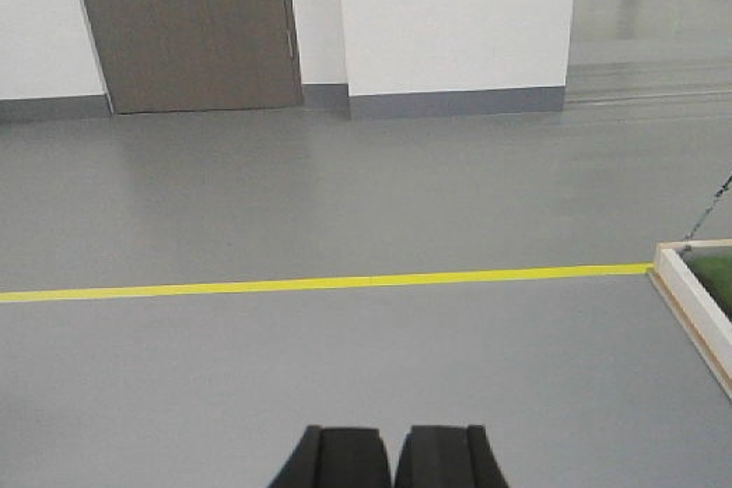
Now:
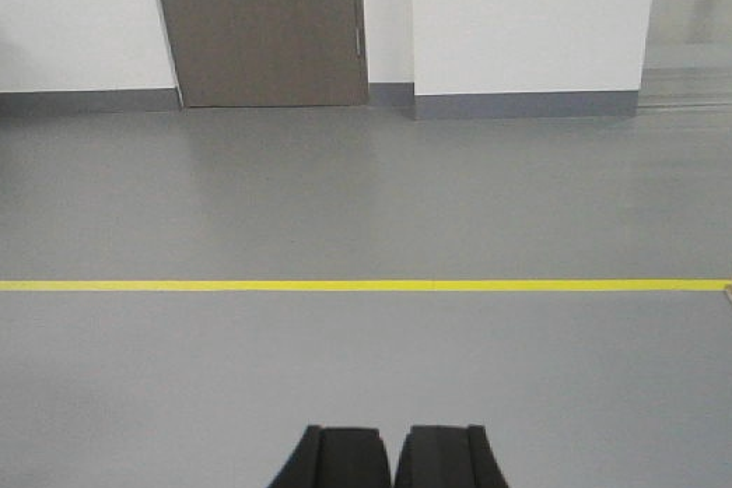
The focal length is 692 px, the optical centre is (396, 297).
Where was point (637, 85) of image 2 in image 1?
[563, 82]
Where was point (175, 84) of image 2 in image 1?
[104, 91]
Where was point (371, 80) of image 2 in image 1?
[305, 82]
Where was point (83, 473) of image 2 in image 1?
[20, 483]
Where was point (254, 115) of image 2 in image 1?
[187, 120]
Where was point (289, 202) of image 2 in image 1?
[225, 205]
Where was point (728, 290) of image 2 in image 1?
[650, 272]
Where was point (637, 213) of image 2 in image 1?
[565, 204]
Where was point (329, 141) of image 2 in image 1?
[265, 144]
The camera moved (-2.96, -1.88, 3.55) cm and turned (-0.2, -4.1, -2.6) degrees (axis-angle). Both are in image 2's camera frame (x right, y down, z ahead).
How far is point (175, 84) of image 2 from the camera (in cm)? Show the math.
Match in image 1: (104, 91)
Lens distortion: small
Corrected for the turn = (104, 91) rotated by (0.2, 4.1, 2.6) degrees = (170, 82)
Shift in x = 170 - 175 = -5 px, too small to triangulate
Depth ≈ 333.9 cm
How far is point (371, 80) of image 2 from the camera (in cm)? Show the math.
Match in image 1: (305, 82)
Lens distortion: small
Corrected for the turn = (305, 82) rotated by (0.2, 4.1, 2.6) degrees = (365, 78)
Shift in x = 365 - 371 = -6 px, too small to triangulate
Depth ≈ 326.7 cm
